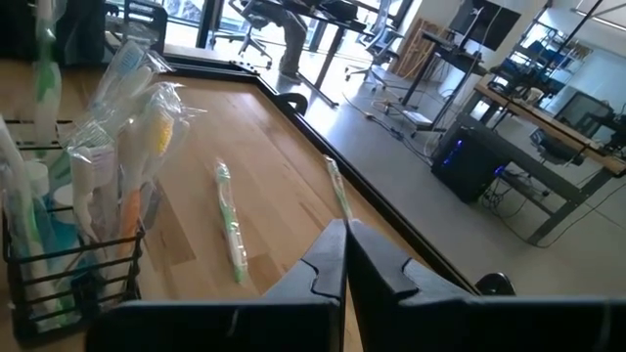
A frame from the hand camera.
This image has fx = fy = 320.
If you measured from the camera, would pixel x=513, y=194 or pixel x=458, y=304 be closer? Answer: Pixel x=458, y=304
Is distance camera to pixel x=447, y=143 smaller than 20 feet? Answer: Yes
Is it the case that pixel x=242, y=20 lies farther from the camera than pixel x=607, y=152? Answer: Yes
